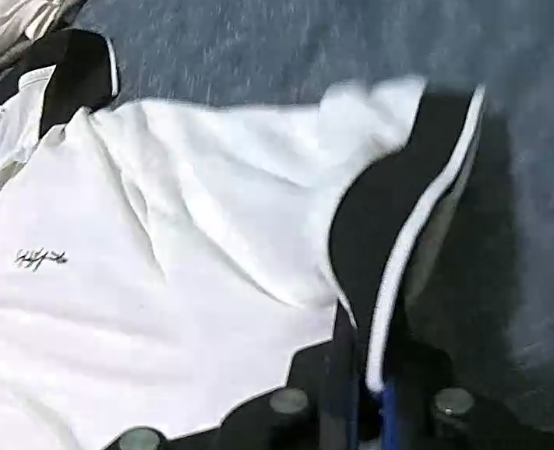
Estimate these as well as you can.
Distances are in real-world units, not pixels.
Input: How far is point (47, 50) to point (206, 176)? Answer in a sentence.
Output: The direct distance between point (47, 50) and point (206, 176) works out to 0.239 m.
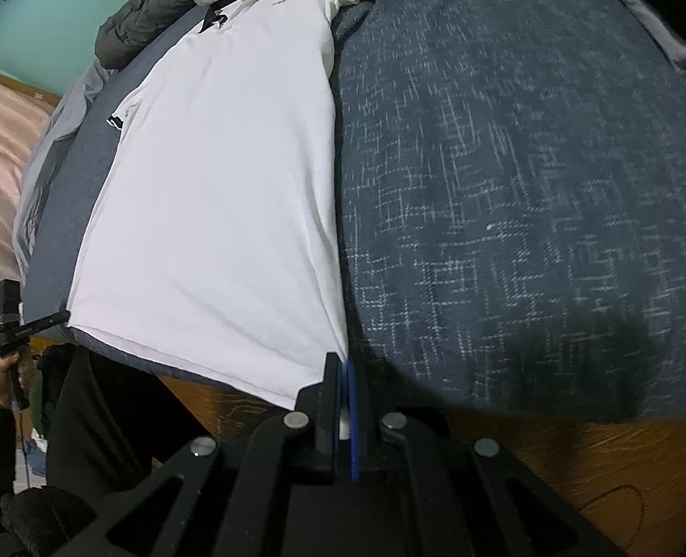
Input: How far is point (345, 284) to point (302, 375)? Answer in a sentence.
Output: The direct distance between point (345, 284) and point (302, 375) works out to 0.051 m.
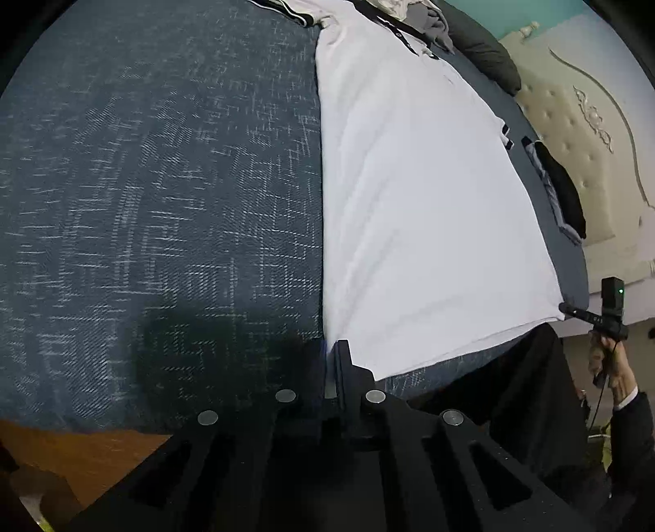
Input: How far is point (384, 275) to point (288, 220)? Answer in a sentence.
Output: The direct distance between point (384, 275) and point (288, 220) works out to 0.063 m.
